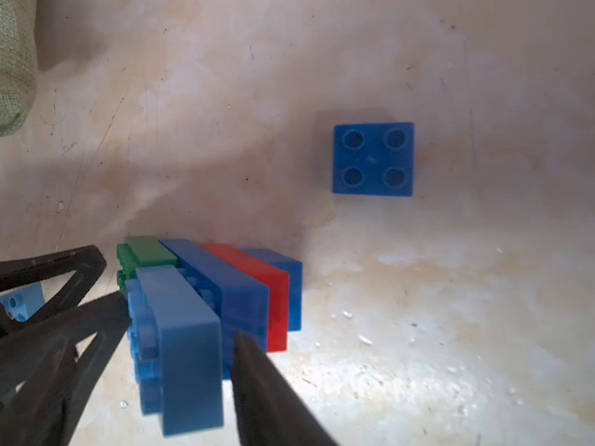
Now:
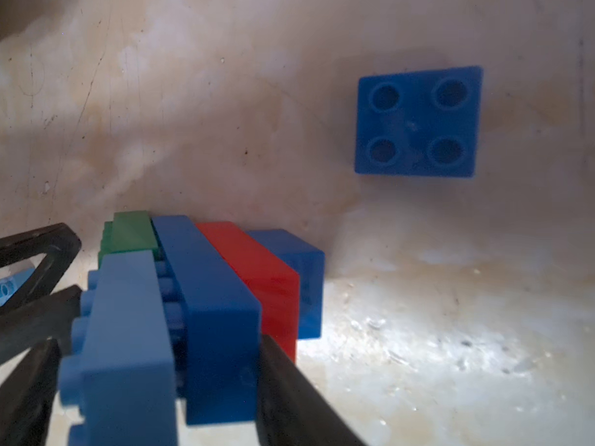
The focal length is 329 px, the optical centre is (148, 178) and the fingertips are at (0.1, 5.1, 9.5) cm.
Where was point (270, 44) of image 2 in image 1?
[266, 98]
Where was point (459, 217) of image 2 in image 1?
[405, 228]
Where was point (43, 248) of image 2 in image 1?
[76, 265]
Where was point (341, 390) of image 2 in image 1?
[323, 371]
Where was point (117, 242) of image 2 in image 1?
[142, 256]
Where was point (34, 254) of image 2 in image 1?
[67, 271]
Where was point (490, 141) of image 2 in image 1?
[421, 174]
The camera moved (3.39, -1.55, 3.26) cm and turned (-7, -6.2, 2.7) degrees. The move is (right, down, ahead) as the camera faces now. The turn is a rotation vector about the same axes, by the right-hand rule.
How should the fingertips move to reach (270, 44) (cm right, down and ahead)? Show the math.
Match in image 1: (266, 98)
Lens distortion: small
Without the rotation = (266, 98) rotated by (7, 6.2, -2.7) degrees = (309, 42)
Disparity in x = 309 - 270 = 39 px
Pixels from centre = 309 - 148 = 161 px
Depth = (focal length * move right - pixels from centre * move ahead) / disparity = (329 * 3.39 - 161 * 3.26) / 39 = (1115.31 - 524.86) / 39 = 590.45 / 39 = 15.1 cm
Right of the camera: about 5.6 cm
Down from the camera: about -5.7 cm
From the fingertips = (right, down, depth) - fingertips = (5.6, -5.7, 15.1) - (0.1, 5.1, 9.5) = (5.5, -10.8, 5.6) cm
Between the fingers? no
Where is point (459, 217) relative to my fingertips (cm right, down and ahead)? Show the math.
Match in image 1: (405, 228)
Lens distortion: small
Without the rotation = (405, 228) rotated by (7, 6.2, -2.7) degrees = (466, 176)
Disparity in y = 176 - 217 = -41 px
Pixels from centre = 176 - 178 = -2 px
Depth = (focal length * move down - pixels from centre * move ahead) / disparity = (329 * (-1.55) - (-2) * 3.26) / (-41) = (-509.95 - (-6.52)) / (-41) = -503.43 / (-41) = 12.3 cm
Right of the camera = (x - centre x) * depth / focal length = (459 - 148) * 12.3 / 329 = 11.6 cm
Down from the camera = (y - centre y) * depth / focal length = (217 - 178) * 12.3 / 329 = 1.5 cm
From the fingertips = (right, down, depth) - fingertips = (11.6, 1.5, 12.3) - (0.1, 5.1, 9.5) = (11.5, -3.6, 2.8) cm
Between the fingers? no
